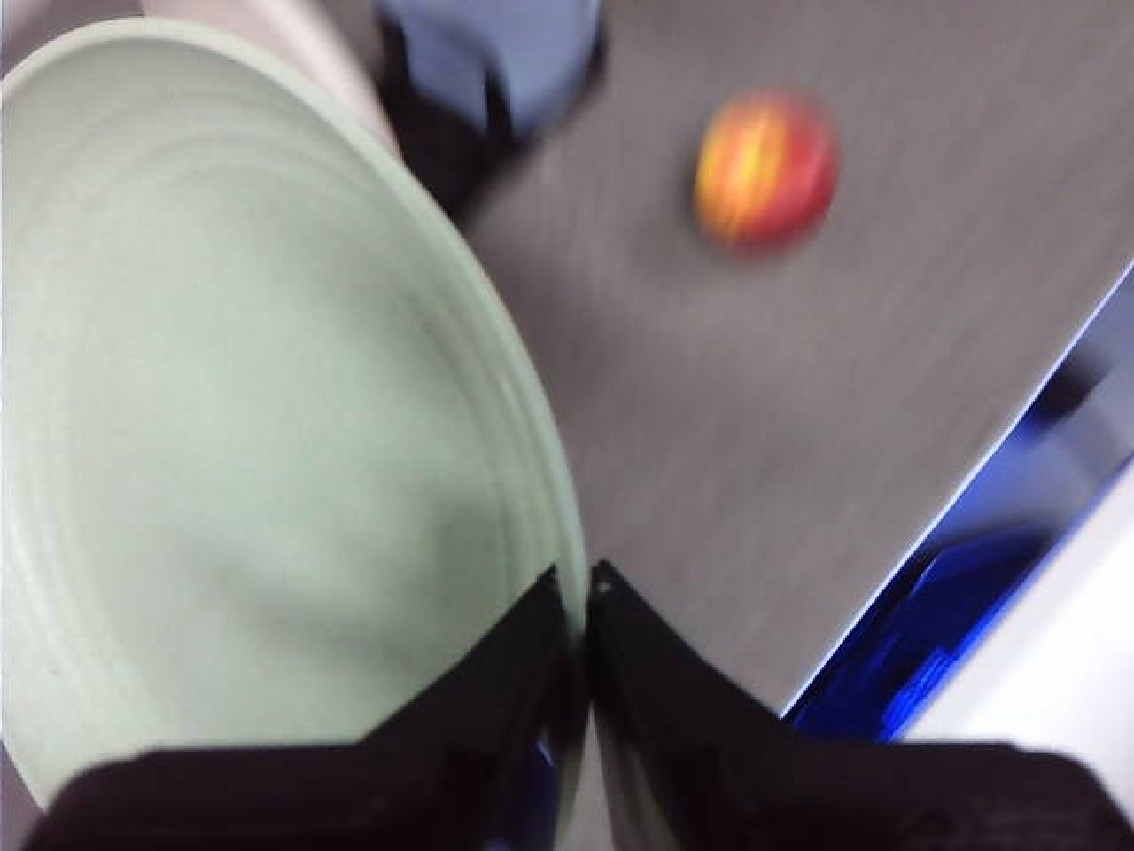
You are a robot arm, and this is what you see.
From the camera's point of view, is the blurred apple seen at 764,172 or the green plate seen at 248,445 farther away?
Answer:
the blurred apple
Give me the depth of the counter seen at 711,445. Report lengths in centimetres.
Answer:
44.2 cm
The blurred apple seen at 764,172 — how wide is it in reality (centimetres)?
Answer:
7.5 cm
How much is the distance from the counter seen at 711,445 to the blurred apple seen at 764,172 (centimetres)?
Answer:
15.0 cm
